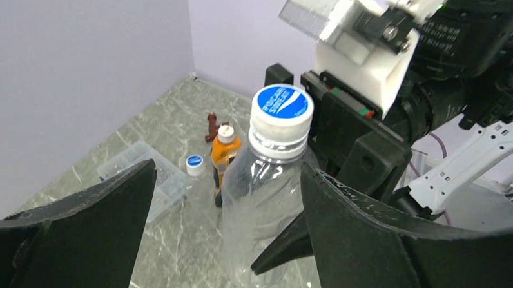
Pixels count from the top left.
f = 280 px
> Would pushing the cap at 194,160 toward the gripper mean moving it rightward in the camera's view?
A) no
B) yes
B) yes
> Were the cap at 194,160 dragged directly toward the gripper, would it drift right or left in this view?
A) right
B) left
A) right
